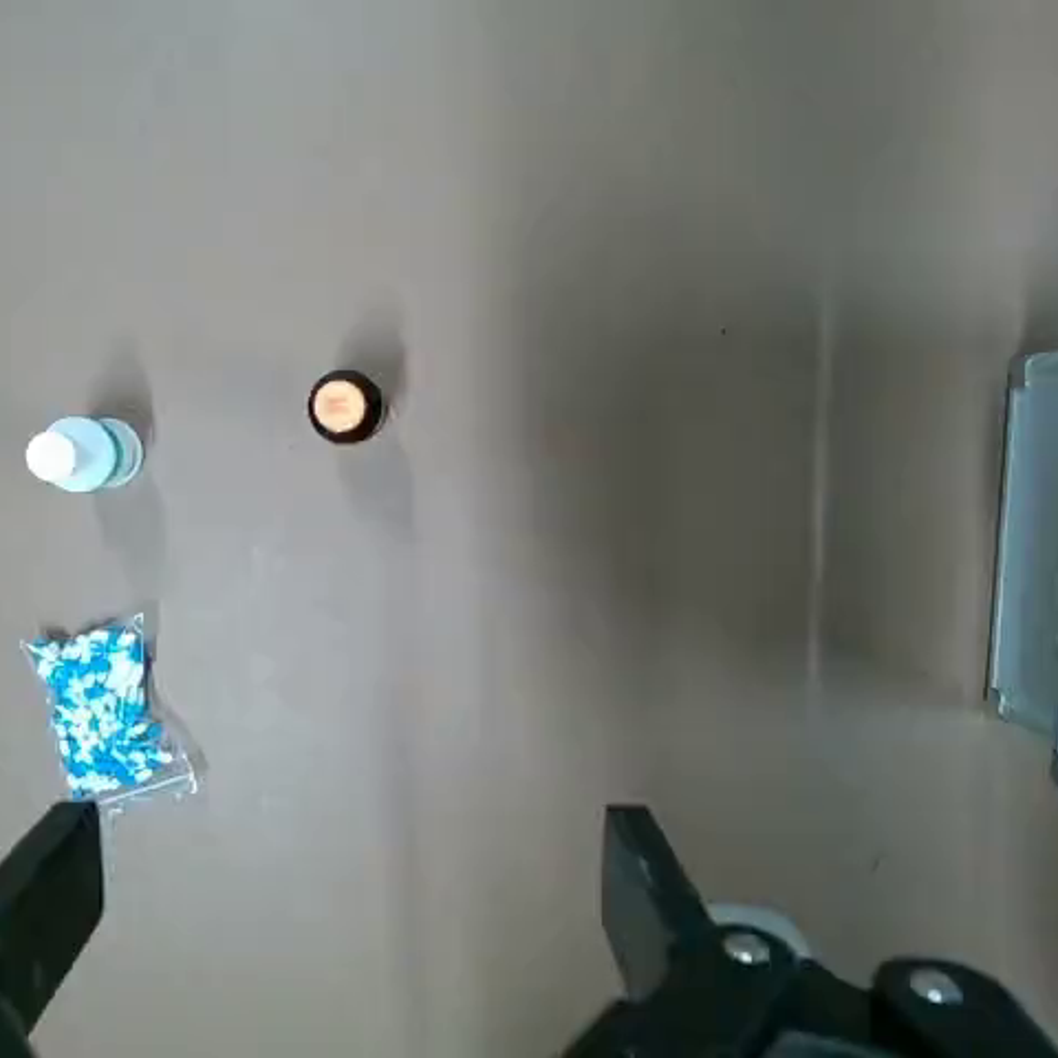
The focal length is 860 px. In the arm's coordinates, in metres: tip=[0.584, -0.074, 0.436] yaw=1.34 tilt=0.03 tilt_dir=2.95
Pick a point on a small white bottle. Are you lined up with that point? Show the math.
Small white bottle: at (82, 452)
Spot straight below the gripper: (402, 551)
Offset right in the picture ≈ -0.187 m
Offset up in the picture ≈ 0.069 m
Picture right, in the arm's axes = (cos(yaw), sin(yaw)) = (cos(1.34), sin(1.34)) = (0.229, 0.973)
Picture up, in the arm's axes = (-sin(yaw), cos(yaw)) = (-0.973, 0.229)
Move = offset right × picture right + offset up × picture up = -0.187 × (0.229, 0.973) + 0.069 × (-0.973, 0.229) = (-0.110, -0.166) m
Target = tip + move = (0.584, -0.074) + (-0.110, -0.166) = (0.474, -0.240) m
Distance to move = √((-0.110)² + (-0.166)²) = 0.199 m
Lined up (within 0.02 m)? 0.199 ≥ 0.02, so no
